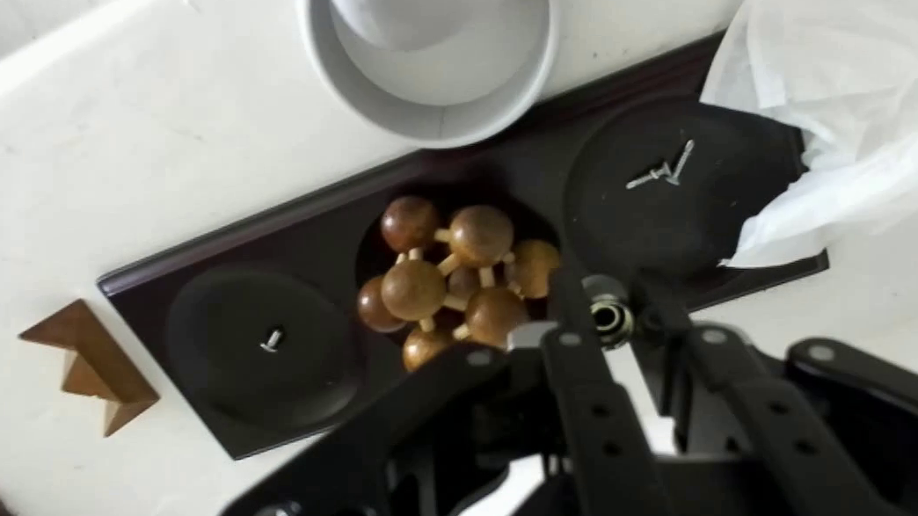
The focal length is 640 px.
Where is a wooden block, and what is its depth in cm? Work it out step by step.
Pixel: (98, 367)
Opposite edges: (49, 316), (133, 418)
Span in the image = sqrt((133 - 49)**2 + (418 - 316)**2) = 132 px
True span ~ 6.1 cm
Depth = focal length * true span / span in the image = 640 * 6.1 / 132 = 29.6 cm
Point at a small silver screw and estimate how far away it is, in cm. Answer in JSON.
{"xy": [273, 339], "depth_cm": 29.5}
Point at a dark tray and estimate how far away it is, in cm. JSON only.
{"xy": [243, 257], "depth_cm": 27.5}
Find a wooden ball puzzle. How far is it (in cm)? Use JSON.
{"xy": [413, 290], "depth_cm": 22.9}
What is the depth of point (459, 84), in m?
0.252
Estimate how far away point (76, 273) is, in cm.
29.1
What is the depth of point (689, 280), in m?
0.282
